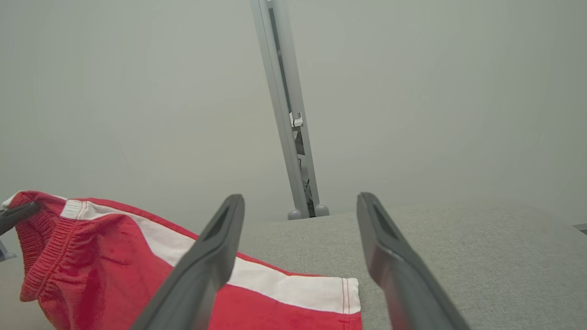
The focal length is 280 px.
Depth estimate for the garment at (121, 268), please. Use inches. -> About 10.1 inches.
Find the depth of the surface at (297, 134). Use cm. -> I'd estimate 72.4 centimeters.
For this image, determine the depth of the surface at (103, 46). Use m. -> Around 0.649 meters.
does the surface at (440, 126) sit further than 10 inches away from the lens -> yes
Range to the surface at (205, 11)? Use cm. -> Maybe 61.7 centimeters.
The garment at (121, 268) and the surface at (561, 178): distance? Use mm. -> About 937 millimeters, straight-line.
